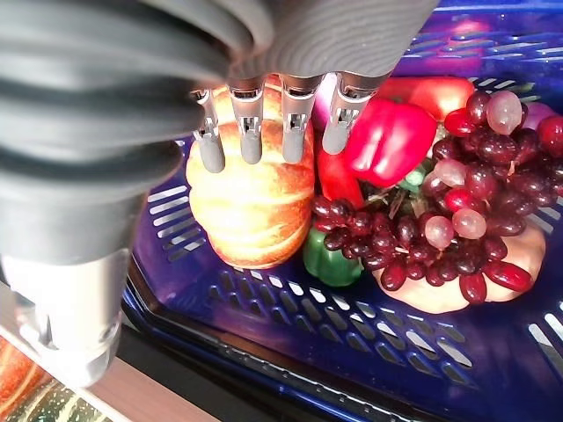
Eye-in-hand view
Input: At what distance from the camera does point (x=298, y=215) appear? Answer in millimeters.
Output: 280 millimeters.
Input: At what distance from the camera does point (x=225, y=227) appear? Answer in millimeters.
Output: 267 millimeters.
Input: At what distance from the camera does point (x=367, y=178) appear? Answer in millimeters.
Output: 289 millimeters.
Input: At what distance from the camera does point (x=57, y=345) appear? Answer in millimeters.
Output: 106 millimeters.
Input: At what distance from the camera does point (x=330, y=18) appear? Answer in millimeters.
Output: 63 millimeters.
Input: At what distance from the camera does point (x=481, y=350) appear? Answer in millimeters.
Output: 278 millimeters.
